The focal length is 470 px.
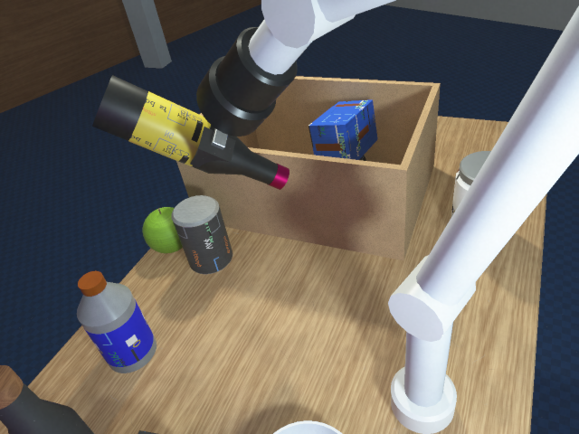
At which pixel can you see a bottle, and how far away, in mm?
(115,324), 585 mm

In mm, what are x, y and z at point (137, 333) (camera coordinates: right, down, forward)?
(-199, 151, 618)

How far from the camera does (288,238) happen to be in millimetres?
806

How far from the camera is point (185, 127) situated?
527mm

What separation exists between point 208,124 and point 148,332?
300 mm

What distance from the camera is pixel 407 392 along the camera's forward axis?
0.524 meters

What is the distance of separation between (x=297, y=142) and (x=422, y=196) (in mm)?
298

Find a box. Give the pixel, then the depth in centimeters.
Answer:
(345,130), 75.5 centimeters

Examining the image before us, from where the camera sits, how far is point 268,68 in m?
0.414

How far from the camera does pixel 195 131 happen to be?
531 mm

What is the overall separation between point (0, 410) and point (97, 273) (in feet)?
0.719

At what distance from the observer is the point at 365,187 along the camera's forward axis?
26.39 inches

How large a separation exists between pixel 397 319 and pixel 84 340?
48.5 centimetres

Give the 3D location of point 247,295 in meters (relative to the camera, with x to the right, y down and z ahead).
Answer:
(-0.064, 0.119, 0.722)

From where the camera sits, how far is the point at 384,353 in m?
0.614

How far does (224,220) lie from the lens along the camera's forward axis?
841 millimetres

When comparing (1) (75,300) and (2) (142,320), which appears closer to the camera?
(2) (142,320)

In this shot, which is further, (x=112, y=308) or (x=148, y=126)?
(x=112, y=308)

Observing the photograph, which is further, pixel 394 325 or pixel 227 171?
pixel 394 325

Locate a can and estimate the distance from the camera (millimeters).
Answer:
(203,234), 709 millimeters
